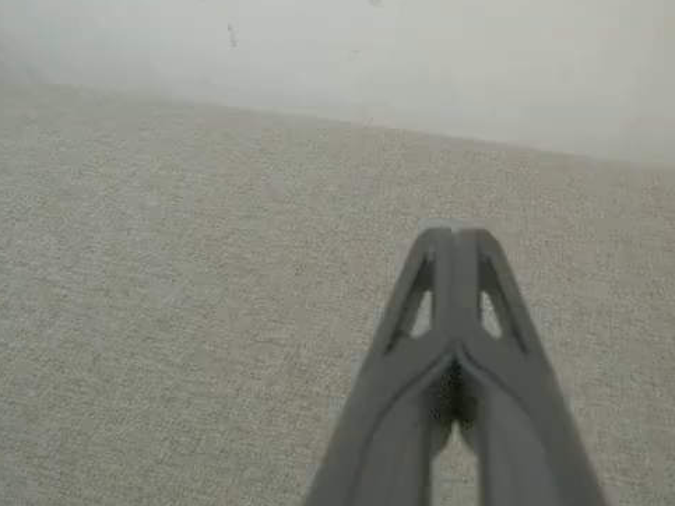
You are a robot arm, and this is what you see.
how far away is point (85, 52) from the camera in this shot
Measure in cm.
About 64.2 cm from the camera.
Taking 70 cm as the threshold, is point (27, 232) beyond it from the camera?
No
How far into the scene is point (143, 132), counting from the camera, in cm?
Close to 44.5 cm.
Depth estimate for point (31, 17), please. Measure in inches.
Approximately 25.0 in.
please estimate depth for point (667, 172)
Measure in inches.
Close to 16.2 in.
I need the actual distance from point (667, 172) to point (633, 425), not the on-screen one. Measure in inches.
Roughly 8.3 in in a straight line.
